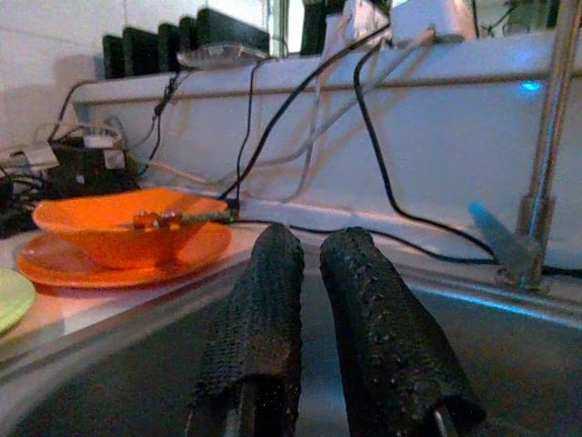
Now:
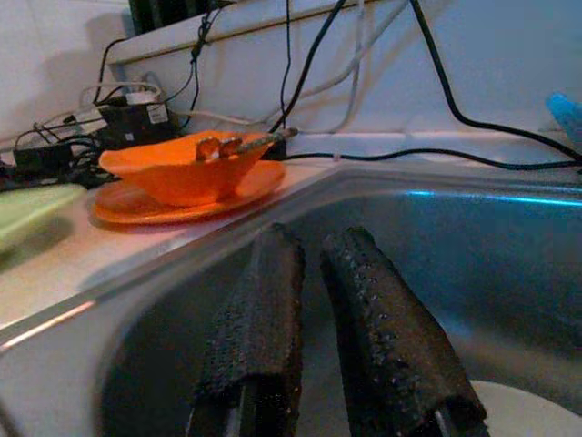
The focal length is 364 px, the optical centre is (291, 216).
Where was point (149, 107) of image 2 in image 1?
[106, 152]
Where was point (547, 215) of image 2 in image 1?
[467, 312]
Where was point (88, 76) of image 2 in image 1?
[48, 112]
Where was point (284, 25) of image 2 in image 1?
[248, 97]
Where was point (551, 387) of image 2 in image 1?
out of view
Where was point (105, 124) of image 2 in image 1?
[56, 163]
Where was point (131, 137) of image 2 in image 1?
[82, 180]
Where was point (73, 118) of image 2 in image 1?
[22, 154]
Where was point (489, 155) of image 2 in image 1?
[424, 243]
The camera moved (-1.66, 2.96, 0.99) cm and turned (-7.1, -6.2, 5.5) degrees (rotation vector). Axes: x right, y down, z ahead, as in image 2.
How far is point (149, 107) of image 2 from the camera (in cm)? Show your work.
In image 1: (106, 152)
Lens distortion: small
Without the rotation = (106, 152) rotated by (7.1, 6.2, -5.5) degrees = (142, 125)
Shift in y = 125 - 107 = 18 px
Pixels from centre = 125 - 216 = -91 px
Depth = (focal length × move down - pixels from centre × move ahead) / shift = (364 × 2.96 - (-91) × 0.99) / 18 = (1077.44 - (-90.09)) / 18 = 1167.53 / 18 = 64.9 cm
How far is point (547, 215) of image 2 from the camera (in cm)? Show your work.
In image 1: (467, 312)
Lens distortion: small
Without the rotation = (467, 312) rotated by (7.1, 6.2, -5.5) degrees = (521, 250)
Shift in y = 250 - 215 = 35 px
Pixels from centre = 250 - 216 = 34 px
Depth = (focal length × move down - pixels from centre × move ahead) / shift = (364 × 2.96 - 34 × 0.99) / 35 = (1077.44 - 33.66) / 35 = 1043.78 / 35 = 29.8 cm
